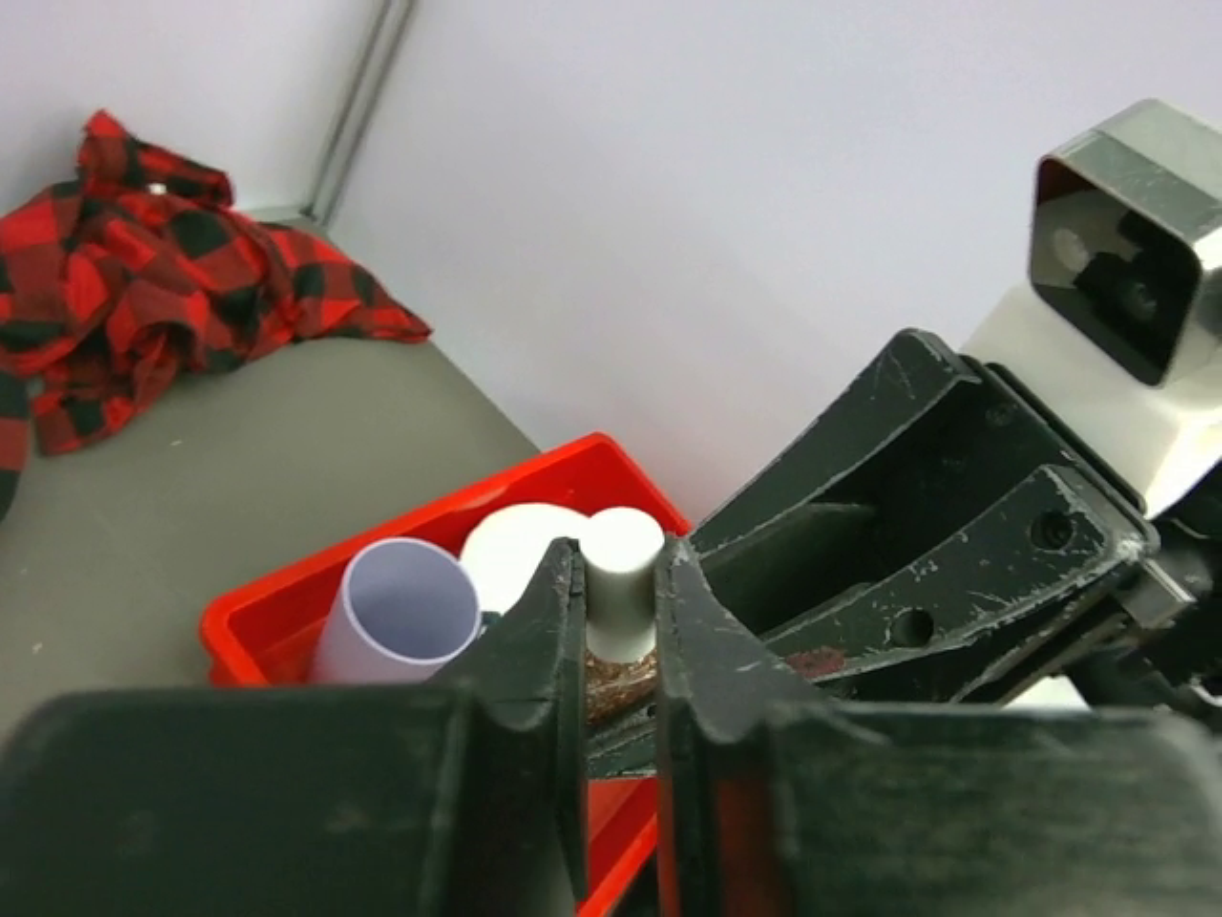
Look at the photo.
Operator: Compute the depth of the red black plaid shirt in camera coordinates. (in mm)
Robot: Approx. 548 mm.
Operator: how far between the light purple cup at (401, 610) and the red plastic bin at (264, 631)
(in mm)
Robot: Approx. 89 mm.
